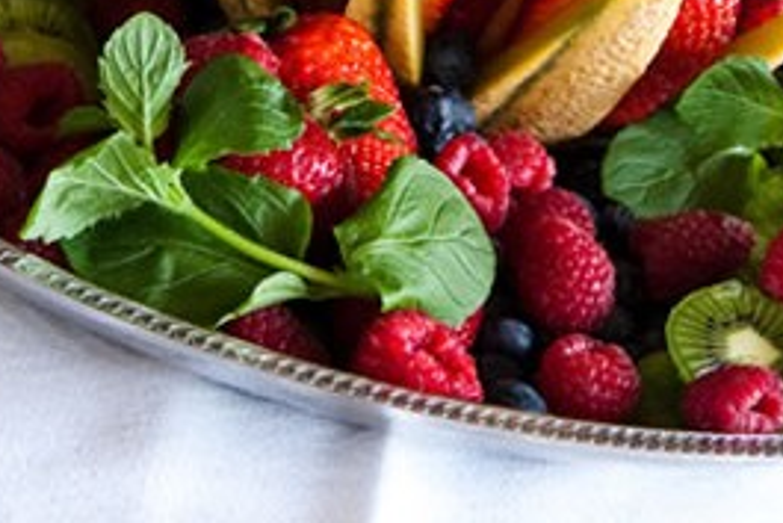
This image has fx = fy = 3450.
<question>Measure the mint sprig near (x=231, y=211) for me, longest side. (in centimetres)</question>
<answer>10.7</answer>
